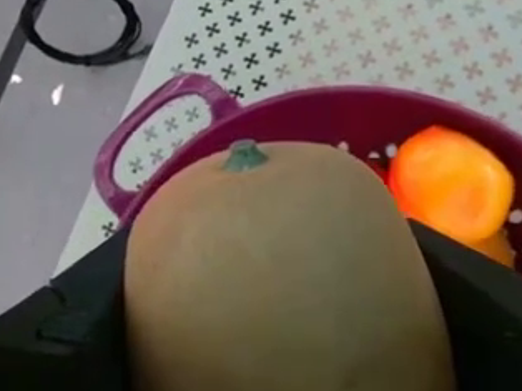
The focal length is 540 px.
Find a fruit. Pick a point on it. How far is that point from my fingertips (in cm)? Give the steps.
Where the fingertips would meet: pixel (278, 237), depth ≈ 11.0 cm
Fruit: pixel (288, 343), depth ≈ 6.8 cm
Ahead = object depth − fingertip depth = 6.8 − 11.0 = -4.2 cm
Right of the fingertips ≈ -0.3 cm
Down from the fingertips ≈ 0.6 cm
Distance = √(ahead² + right² + down²) = √((-4.2)² + (-0.3)² + 0.6²) = 4.3 cm
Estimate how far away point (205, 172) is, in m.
0.085
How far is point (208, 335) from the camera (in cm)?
6.9
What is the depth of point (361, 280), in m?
0.071
